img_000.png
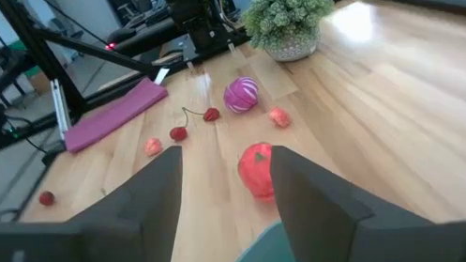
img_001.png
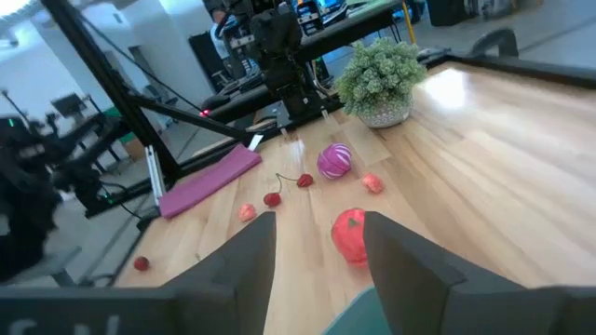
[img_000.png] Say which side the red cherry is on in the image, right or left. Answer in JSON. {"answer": "left"}
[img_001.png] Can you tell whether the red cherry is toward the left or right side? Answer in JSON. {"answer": "left"}
